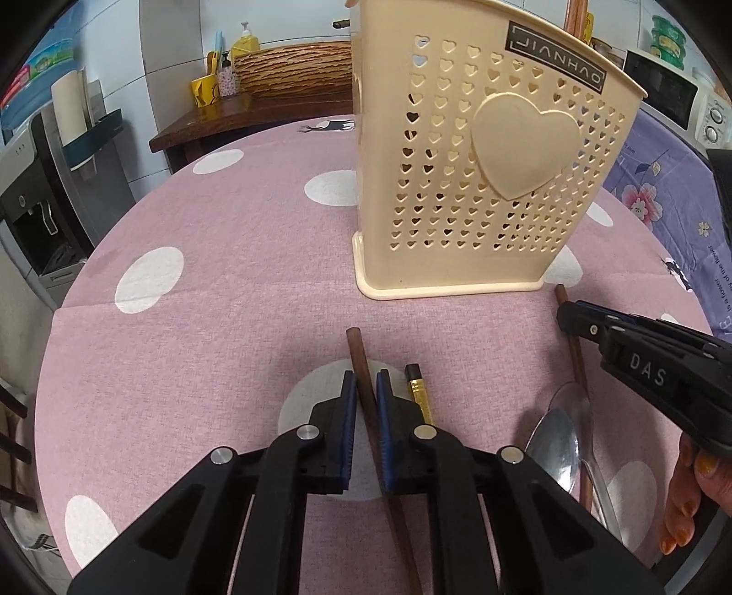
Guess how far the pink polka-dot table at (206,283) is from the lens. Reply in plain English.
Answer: The pink polka-dot table at (206,283) sits 16.5 centimeters from the camera.
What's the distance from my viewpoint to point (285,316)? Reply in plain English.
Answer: The z-distance from the camera to point (285,316) is 15.2 centimeters.
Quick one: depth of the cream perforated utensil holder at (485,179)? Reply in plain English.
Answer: The z-distance from the camera to the cream perforated utensil holder at (485,179) is 10.2 centimeters.
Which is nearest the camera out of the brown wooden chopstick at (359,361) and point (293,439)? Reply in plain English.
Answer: Of the two, the brown wooden chopstick at (359,361) and point (293,439), the one nearest the camera is point (293,439).
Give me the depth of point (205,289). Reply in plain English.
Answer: The range from the camera to point (205,289) is 16.2 centimeters.
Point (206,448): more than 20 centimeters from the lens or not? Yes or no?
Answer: no
